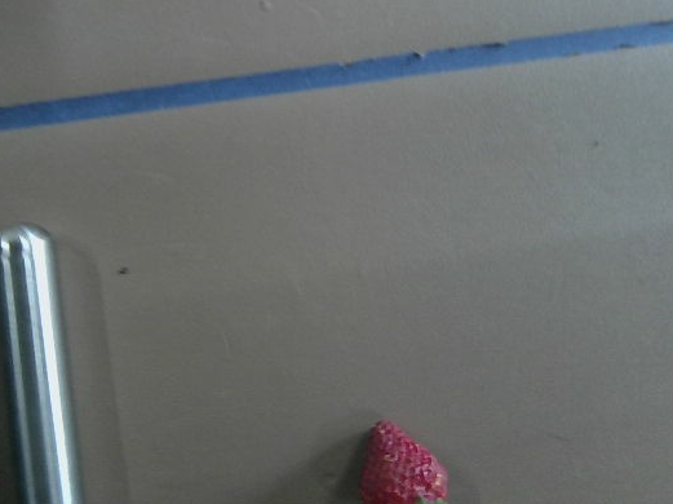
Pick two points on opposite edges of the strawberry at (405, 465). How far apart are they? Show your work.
Actual span ≈ 2.7 cm
Edge pixels: (366, 465), (442, 465)
Span in pixels = 442 − 366 = 76 px
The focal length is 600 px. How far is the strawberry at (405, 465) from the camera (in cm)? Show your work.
Distance from the camera = focal length × actual span ÷ span in pixels = 600 × 2.7 ÷ 76 = 21.3 cm
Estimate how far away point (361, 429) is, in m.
0.236
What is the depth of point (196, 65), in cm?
24.3
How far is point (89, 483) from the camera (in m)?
0.229
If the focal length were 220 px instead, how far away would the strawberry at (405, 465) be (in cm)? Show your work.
Distance from the camera = focal length × actual span ÷ span in pixels = 220 × 2.7 ÷ 76 = 7.8 cm
